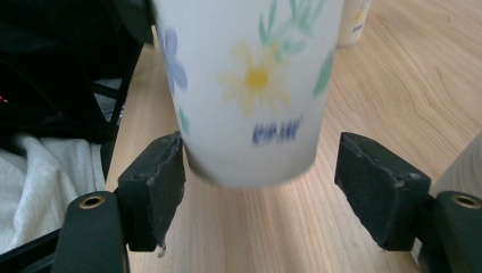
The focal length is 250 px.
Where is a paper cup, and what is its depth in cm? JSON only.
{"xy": [248, 48], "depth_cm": 7.0}
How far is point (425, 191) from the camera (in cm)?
6.4
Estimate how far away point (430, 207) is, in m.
0.06
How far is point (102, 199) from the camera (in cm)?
6.4
